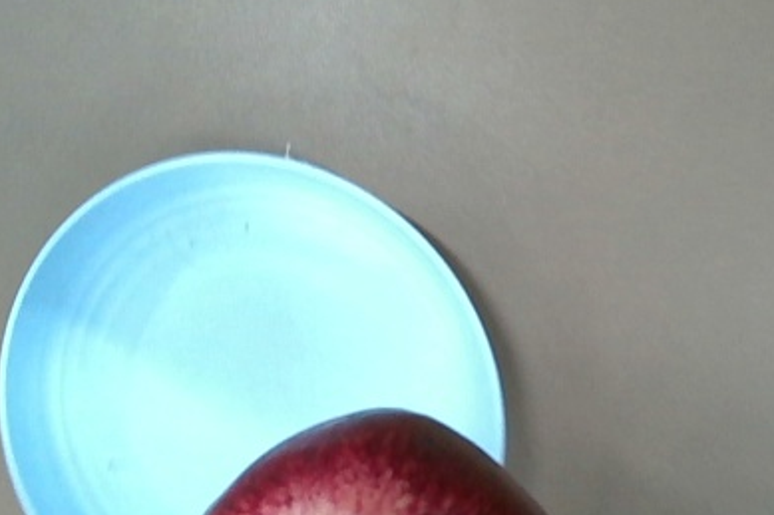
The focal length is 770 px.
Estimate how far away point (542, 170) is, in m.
0.284
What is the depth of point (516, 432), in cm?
30.0
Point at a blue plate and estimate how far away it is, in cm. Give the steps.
Pixel: (231, 299)
Edges: (5, 447), (444, 263)
Apparent span = √((444 - 5)² + (447 - 263)²) = 476 px
True span ≈ 18.8 cm
Depth = focal length · true span / apparent span = 770 · 18.8 / 476 = 30.4 cm
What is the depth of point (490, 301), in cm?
29.4
